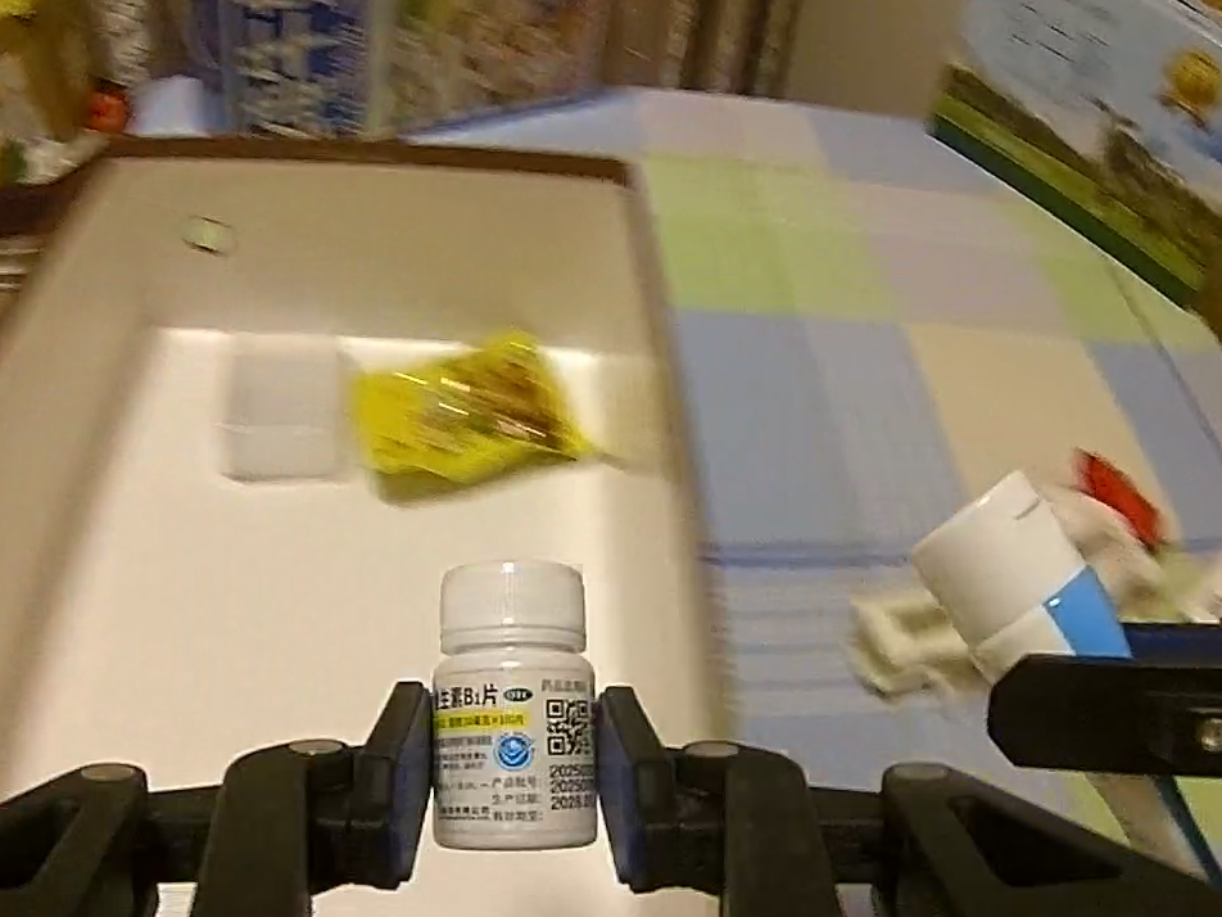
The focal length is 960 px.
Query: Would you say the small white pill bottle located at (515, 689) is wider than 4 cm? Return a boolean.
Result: False
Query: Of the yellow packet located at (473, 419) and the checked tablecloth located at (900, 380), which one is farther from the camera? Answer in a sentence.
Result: For the checked tablecloth located at (900, 380) versus the yellow packet located at (473, 419), the deeper object is the checked tablecloth.
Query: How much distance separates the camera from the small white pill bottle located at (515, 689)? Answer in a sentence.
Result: In camera coordinates, the small white pill bottle located at (515, 689) has a depth of 13.3 cm.
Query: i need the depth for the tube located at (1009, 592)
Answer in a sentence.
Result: The camera sees the tube located at (1009, 592) at a depth of 12.6 cm.
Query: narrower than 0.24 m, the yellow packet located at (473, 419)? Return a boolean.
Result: True
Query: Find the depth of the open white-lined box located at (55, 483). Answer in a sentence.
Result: The estimated depth of the open white-lined box located at (55, 483) from the camera is 36.9 cm.
